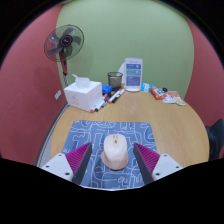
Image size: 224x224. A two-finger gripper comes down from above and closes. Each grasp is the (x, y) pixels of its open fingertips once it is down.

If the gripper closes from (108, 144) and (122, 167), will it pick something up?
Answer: No

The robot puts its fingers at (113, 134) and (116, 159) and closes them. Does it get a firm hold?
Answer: No

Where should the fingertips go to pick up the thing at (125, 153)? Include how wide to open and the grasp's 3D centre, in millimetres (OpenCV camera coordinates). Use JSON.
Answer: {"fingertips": [[99, 153], [129, 150]], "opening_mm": 85, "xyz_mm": [7, 110, 220]}

